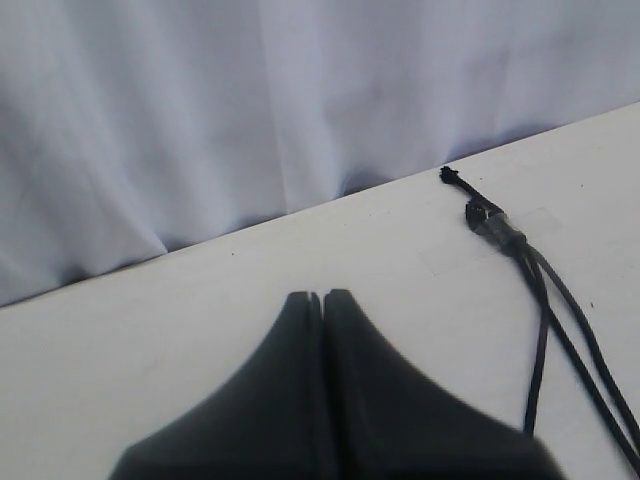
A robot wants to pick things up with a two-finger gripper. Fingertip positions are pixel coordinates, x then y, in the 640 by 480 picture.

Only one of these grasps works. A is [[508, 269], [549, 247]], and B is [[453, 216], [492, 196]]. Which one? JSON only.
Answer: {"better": "B", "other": "slips"}

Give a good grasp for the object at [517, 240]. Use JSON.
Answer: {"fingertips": [[466, 230], [509, 212]]}

